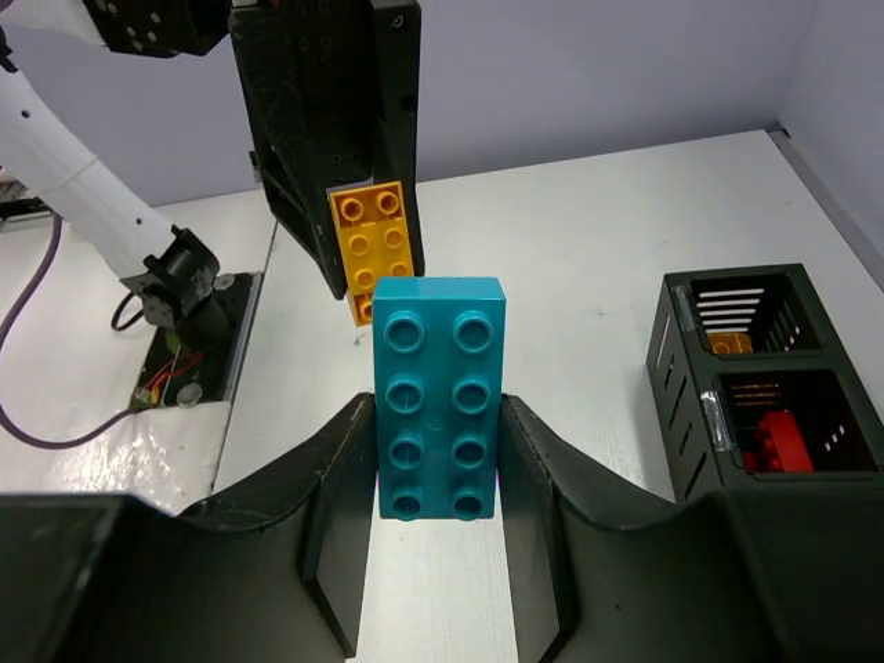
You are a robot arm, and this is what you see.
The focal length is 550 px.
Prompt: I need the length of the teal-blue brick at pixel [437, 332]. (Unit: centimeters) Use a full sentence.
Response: Based on the photo, the length of the teal-blue brick at pixel [437, 332] is estimated at 6.2 centimetres.

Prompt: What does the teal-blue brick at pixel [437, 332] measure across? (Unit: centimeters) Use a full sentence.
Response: Width-wise, the teal-blue brick at pixel [437, 332] comes in at 3.0 centimetres.

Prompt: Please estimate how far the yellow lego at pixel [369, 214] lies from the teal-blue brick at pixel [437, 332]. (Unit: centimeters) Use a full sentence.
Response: The 3D distance between the yellow lego at pixel [369, 214] and the teal-blue brick at pixel [437, 332] comes to 12.8 centimetres.

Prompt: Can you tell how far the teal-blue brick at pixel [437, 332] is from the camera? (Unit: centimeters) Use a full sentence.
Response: The camera's distance to the teal-blue brick at pixel [437, 332] comes out to 12.8 centimetres.

